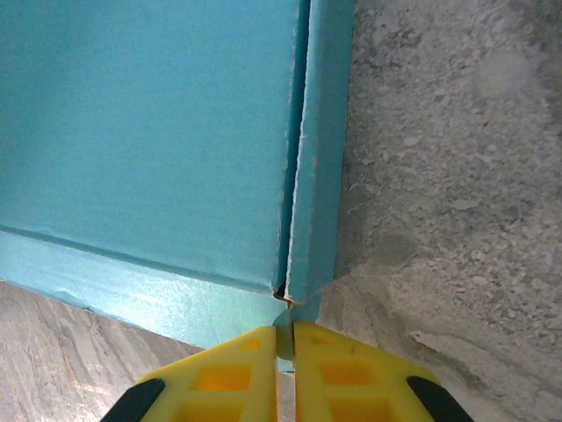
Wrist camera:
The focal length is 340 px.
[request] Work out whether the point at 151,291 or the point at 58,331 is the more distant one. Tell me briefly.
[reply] The more distant is the point at 58,331.
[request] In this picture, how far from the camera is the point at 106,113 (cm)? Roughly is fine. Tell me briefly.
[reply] The depth is 12 cm.
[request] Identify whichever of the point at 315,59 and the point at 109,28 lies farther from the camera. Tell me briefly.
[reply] The point at 109,28 sits farther back.
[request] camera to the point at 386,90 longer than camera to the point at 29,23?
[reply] No.
